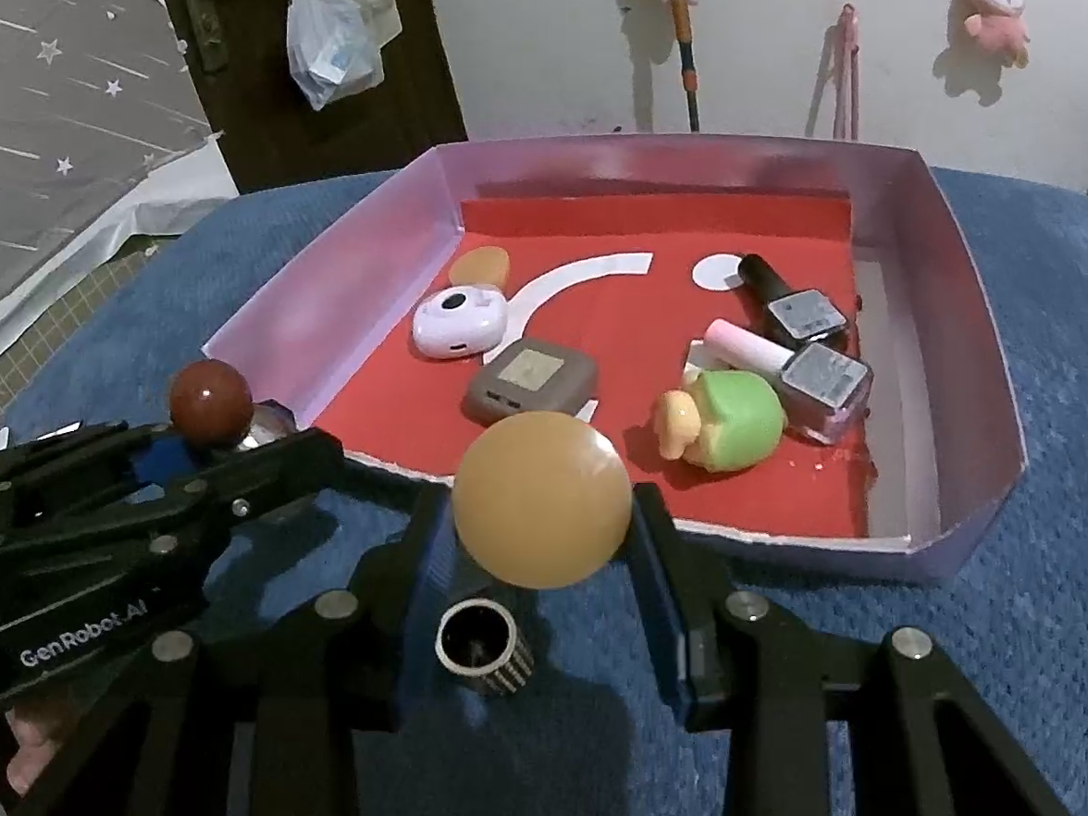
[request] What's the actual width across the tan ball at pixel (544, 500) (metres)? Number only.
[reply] 0.037
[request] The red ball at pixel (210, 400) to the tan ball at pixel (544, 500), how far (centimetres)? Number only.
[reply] 9.7
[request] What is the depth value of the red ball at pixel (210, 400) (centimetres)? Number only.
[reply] 13.8
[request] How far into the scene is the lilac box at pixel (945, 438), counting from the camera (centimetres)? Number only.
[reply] 17.9
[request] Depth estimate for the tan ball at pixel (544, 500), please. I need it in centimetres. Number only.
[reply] 11.0
